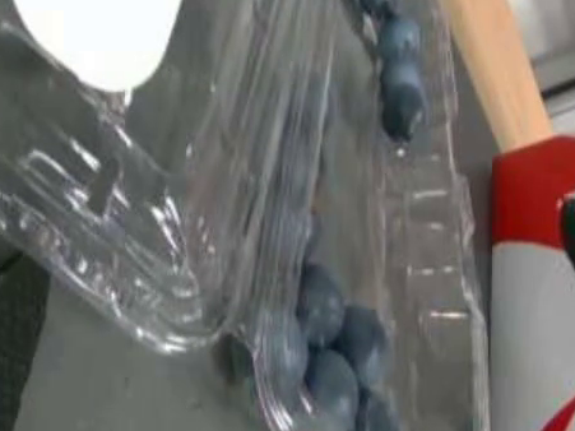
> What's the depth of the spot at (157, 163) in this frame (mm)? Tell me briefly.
Looking through the camera, the spot at (157, 163) is about 142 millimeters away.
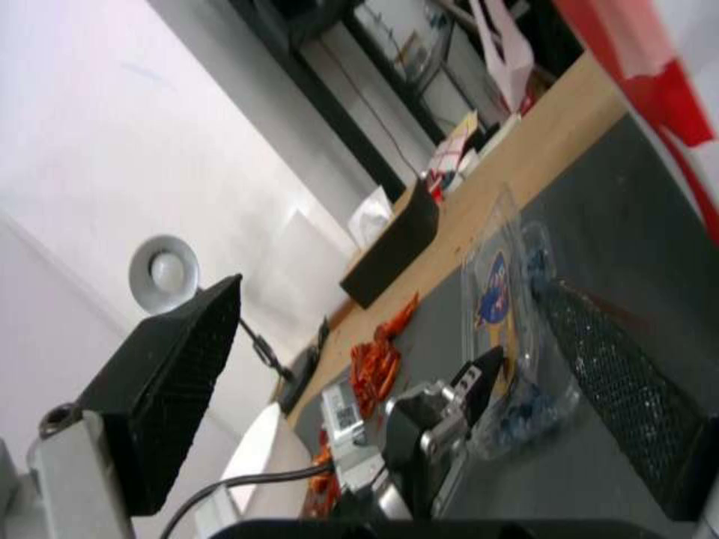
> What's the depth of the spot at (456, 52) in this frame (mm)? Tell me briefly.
Looking through the camera, the spot at (456, 52) is about 1971 millimeters away.
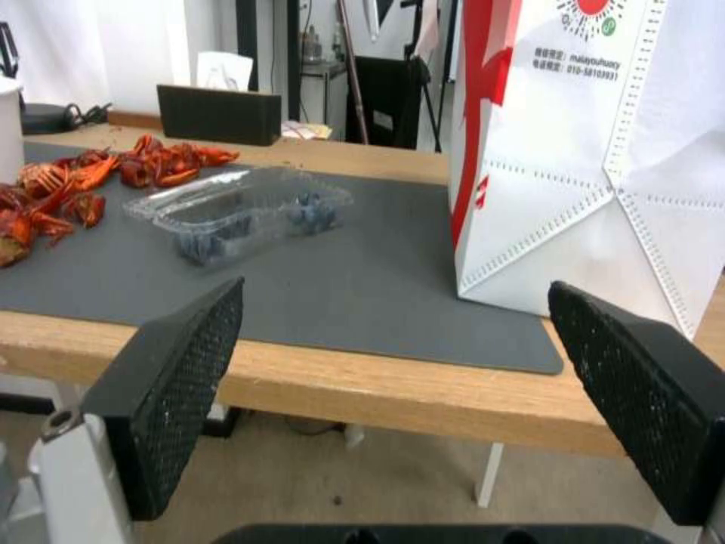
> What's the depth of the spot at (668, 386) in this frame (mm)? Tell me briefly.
Looking through the camera, the spot at (668, 386) is about 75 millimeters away.
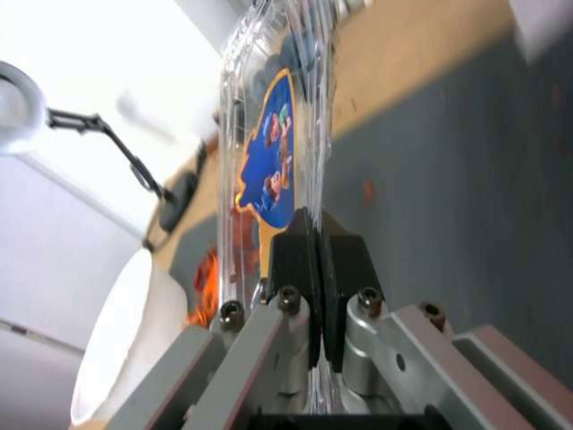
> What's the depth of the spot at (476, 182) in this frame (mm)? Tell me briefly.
Looking through the camera, the spot at (476, 182) is about 265 millimeters away.
